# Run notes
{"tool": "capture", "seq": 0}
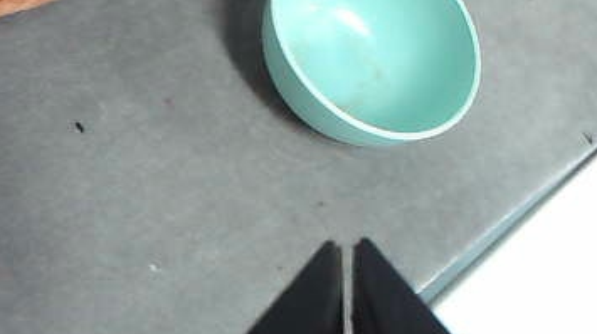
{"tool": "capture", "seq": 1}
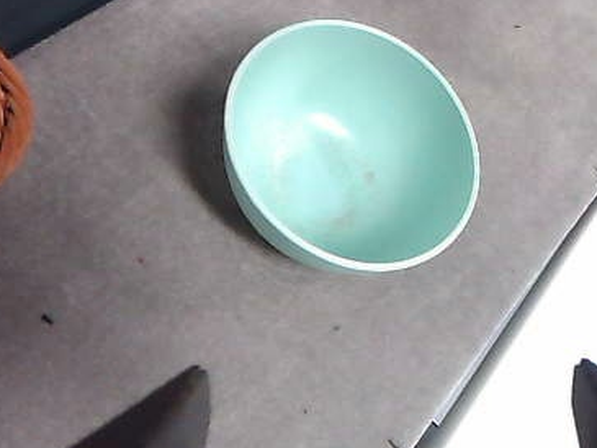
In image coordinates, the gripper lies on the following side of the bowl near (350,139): right.
